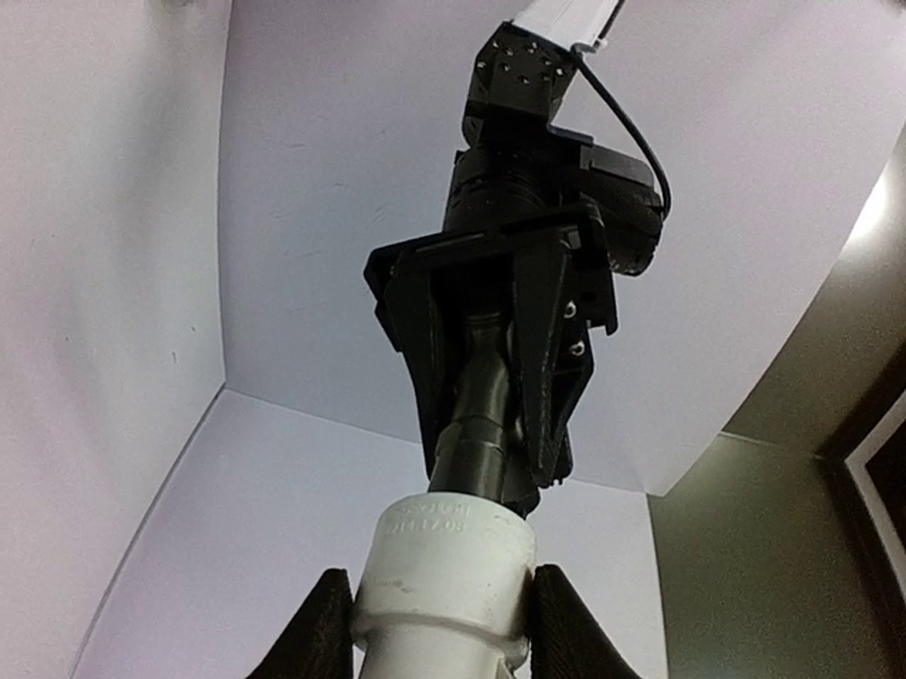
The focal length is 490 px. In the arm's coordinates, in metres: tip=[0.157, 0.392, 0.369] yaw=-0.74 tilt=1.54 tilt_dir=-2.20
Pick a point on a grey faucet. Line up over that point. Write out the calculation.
Grey faucet: at (484, 409)
Going straight down, the gripper lands at: (370, 568)
Error right in the picture ≈ 0.015 m
Error up in the picture ≈ -0.055 m (measured in the arm's xy plane; from this camera angle, the point appears above the landing spot)
Picture right, in the arm's axes = (cos(yaw), sin(yaw)) = (cos(-0.74), sin(-0.74)) = (0.738, -0.674)
Picture up, in the arm's axes = (-sin(yaw), cos(yaw)) = (0.674, 0.738)
Move = error right × picture right + error up × picture up = 0.015 × (0.738, -0.674) + (-0.055) × (0.674, 0.738) = (-0.026, -0.051) m
New position = tip + move = (0.157, 0.392) + (-0.026, -0.051) = (0.131, 0.341) m
Distance to move = √((-0.026)² + (-0.051)²) = 0.057 m
Lined up to begin with (within 0.02 m)? 0.057 ≥ 0.02, so no
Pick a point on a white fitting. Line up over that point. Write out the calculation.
White fitting: at (443, 565)
Going straight down, the gripper lands at: (370, 568)
Error right in the picture ≈ 0.012 m
Error up in the picture ≈ 0.007 m
Picture right, in the arm's axes = (cos(yaw), sin(yaw)) = (cos(-0.74), sin(-0.74)) = (0.738, -0.674)
Picture up, in the arm's axes = (-sin(yaw), cos(yaw)) = (0.674, 0.738)
Move = error right × picture right + error up × picture up = 0.012 × (0.738, -0.674) + 0.007 × (0.674, 0.738) = (0.014, -0.003) m
New position = tip + move = (0.157, 0.392) + (0.014, -0.003) = (0.171, 0.389) m
Distance to move = √(0.014² + (-0.003)²) = 0.014 m
Lined up to begin with (within 0.02 m)? 0.014 < 0.02, so yes
